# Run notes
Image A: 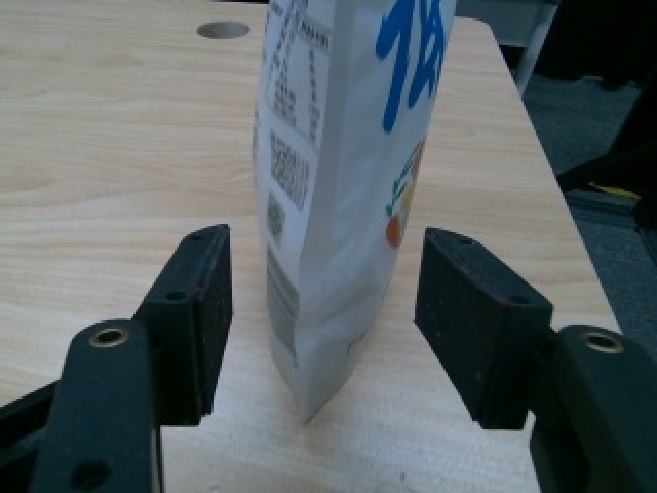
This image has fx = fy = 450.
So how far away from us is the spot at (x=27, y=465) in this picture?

5.8 cm.

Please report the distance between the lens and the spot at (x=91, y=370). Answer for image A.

6.0 cm.

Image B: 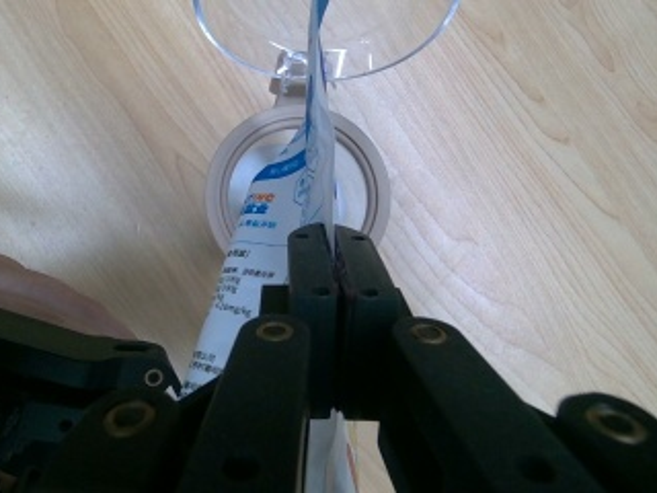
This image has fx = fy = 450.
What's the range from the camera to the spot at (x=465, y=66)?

30.2 cm.

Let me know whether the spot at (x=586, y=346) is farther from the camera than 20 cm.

Yes.

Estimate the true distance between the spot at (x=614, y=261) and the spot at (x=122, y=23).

35.8 cm.

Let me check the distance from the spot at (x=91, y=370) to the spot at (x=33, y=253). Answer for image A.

16.6 cm.

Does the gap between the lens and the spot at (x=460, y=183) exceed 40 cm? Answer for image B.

No.

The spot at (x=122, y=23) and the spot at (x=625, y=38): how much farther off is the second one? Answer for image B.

6.7 cm.

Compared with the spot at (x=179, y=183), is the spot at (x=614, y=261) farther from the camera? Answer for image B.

Yes.

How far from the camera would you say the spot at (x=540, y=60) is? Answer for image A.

155.7 cm.

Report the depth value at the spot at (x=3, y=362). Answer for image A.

15.2 cm.

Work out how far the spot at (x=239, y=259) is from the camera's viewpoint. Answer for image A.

19.8 cm.

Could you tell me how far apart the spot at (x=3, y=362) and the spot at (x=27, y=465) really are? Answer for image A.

12.2 cm.

